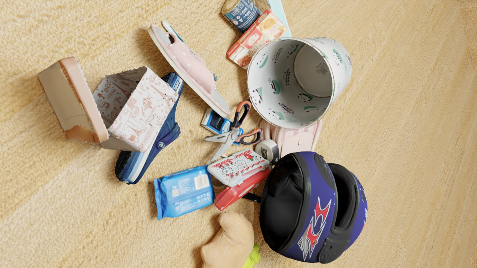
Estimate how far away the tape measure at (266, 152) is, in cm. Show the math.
Endpoints: (258, 142), (279, 159)
True span ≈ 7.3 cm
Span in pixels = √((279 − 258)² + (159 − 142)²) = 27 px
Focal length ≈ 340 px
Distance = focal length × true span ÷ span in pixels = 340 × 7.3 ÷ 27 = 91.9 cm
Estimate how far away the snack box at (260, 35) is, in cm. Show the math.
Endpoints: (278, 18), (234, 62)
True span ≈ 16.0 cm
Span in pixels = √((278 − 234)² + (62 − 18)²) = 62 px
Distance = focal length × true span ÷ span in pixels = 340 × 16.0 ÷ 62 = 87.7 cm
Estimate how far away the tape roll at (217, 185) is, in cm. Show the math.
Endpoints: (222, 154), (220, 188)
True span ≈ 8.7 cm
Span in pixels = √((222 − 220)² + (188 − 154)²) = 34 px
Distance = focal length × true span ÷ span in pixels = 340 × 8.7 ÷ 34 = 87.0 cm
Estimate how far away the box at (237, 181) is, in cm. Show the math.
Endpoints: (214, 204), (270, 166)
True span ≈ 17.0 cm
Span in pixels = √((270 − 214)² + (204 − 166)²) = 68 px
Distance = focal length × true span ÷ span in pixels = 340 × 17.0 ÷ 68 = 85.0 cm
